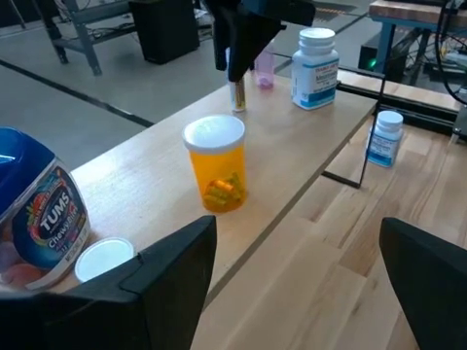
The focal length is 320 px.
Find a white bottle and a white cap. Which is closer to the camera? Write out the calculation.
White bottle: pixel (316, 57), depth ≈ 34.1 cm
White cap: pixel (212, 134), depth ≈ 22.1 cm
Depths: 22.1 < 34.1
Closer: white cap
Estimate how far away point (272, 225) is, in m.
0.24
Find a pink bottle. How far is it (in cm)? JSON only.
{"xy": [267, 68], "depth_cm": 42.4}
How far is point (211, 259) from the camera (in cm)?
9.8
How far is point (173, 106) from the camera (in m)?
2.50
